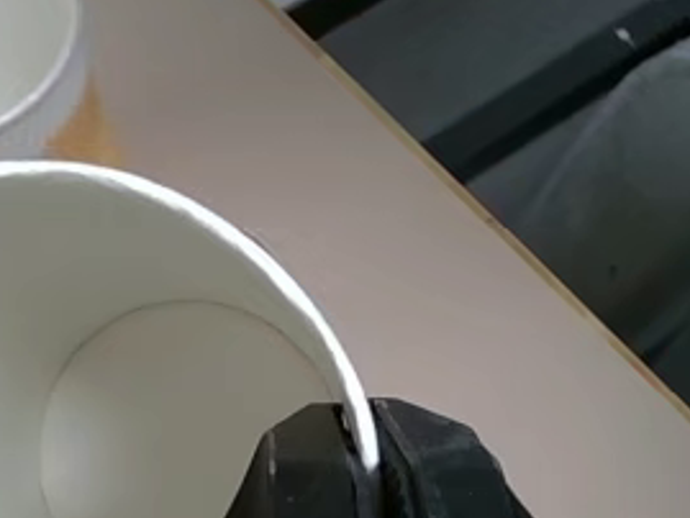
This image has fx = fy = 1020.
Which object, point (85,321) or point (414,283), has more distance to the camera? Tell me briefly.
I think point (414,283).
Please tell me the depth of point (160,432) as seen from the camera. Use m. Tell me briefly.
0.154 metres, roughly.
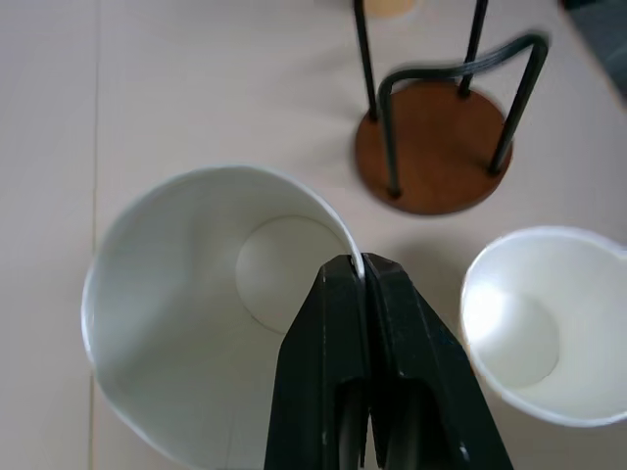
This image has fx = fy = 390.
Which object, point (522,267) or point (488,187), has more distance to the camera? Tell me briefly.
I think point (488,187).
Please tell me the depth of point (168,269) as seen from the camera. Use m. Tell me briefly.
0.123 metres, roughly.
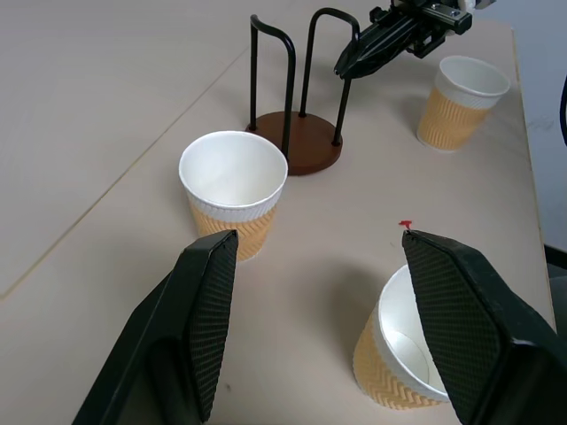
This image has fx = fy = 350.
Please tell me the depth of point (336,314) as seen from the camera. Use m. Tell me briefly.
0.270 metres, roughly.
